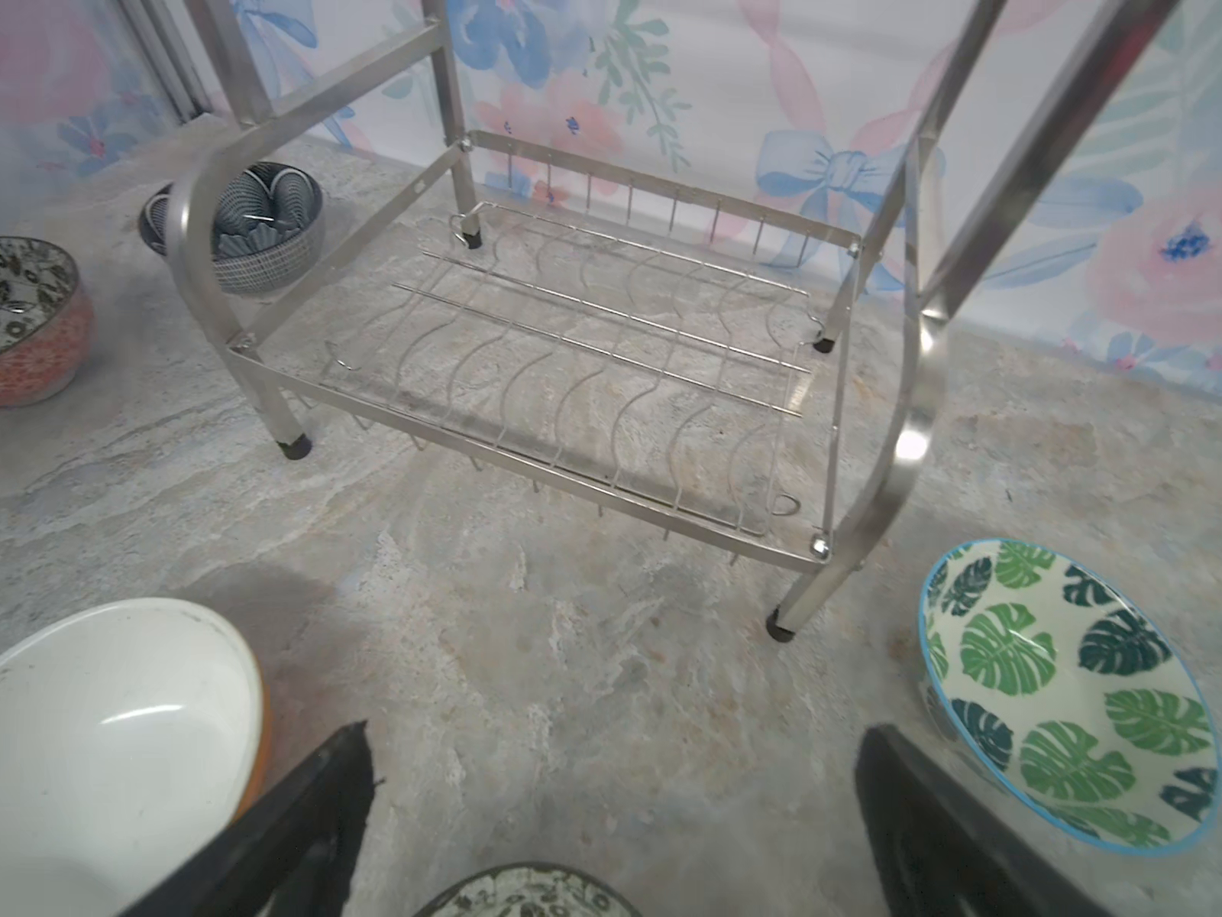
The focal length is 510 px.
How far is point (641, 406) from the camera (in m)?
0.365
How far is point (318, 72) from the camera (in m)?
0.518
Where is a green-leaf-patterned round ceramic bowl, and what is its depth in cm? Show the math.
Location: (1070, 695)
Endpoints: (994, 774), (1148, 620)
Size in the image = sqrt((1148 - 994)^2 + (774 - 620)^2) = 218 px
True size: about 10.0 cm
Depth = focal length * true size / size in the image = 510 * 10.0 / 218 = 23.4 cm
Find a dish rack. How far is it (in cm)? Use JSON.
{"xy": [612, 354], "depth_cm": 39.0}
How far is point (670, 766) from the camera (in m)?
0.243
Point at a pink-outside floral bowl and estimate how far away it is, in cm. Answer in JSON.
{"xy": [6, 303], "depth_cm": 33.9}
